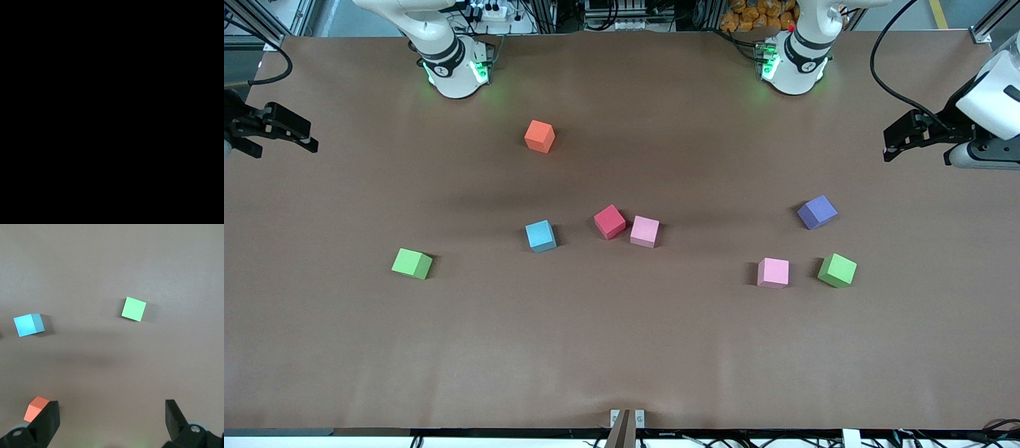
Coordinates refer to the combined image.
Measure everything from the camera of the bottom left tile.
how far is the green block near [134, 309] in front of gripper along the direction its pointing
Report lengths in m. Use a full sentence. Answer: The fingertips would draw level with the green block near [134, 309] after a forward move of 0.397 meters.
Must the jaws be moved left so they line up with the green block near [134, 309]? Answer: no
